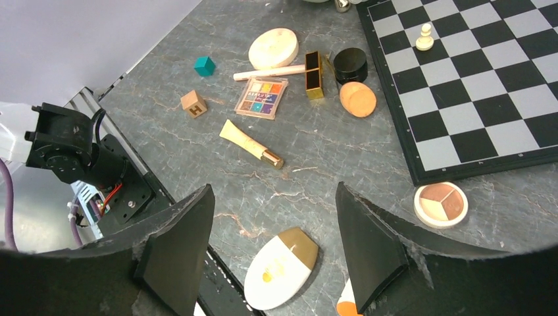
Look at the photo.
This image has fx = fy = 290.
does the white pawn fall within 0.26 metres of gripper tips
nope
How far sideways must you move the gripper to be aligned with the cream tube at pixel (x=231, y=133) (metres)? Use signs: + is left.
0.069
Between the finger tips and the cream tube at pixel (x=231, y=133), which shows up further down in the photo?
the finger tips
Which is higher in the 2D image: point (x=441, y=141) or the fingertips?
point (x=441, y=141)
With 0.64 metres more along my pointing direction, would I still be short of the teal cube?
nope
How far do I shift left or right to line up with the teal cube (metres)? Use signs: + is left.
0.130
